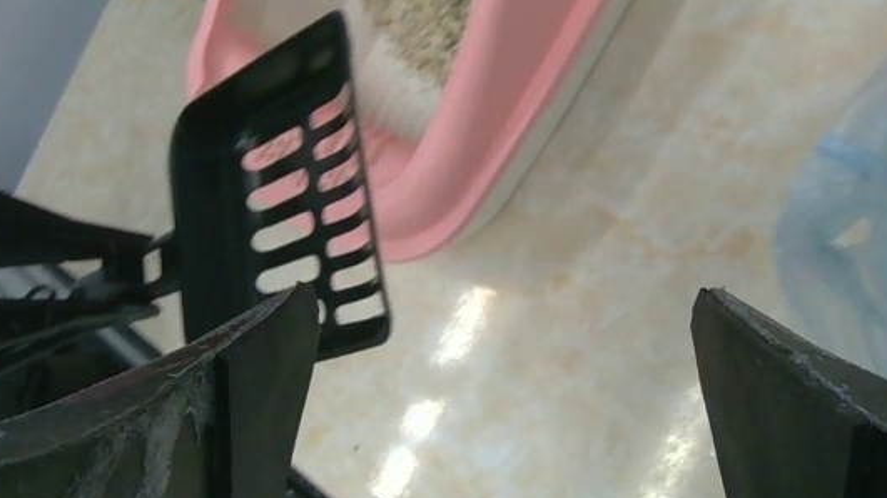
Along the gripper's pointing direction, the black slotted litter scoop at (274, 224) lies ahead of the fingertips by 8.4 centimetres.
The horizontal offset in the image from the tool tip to the black slotted litter scoop at (274, 224) is 8.7 centimetres to the left.
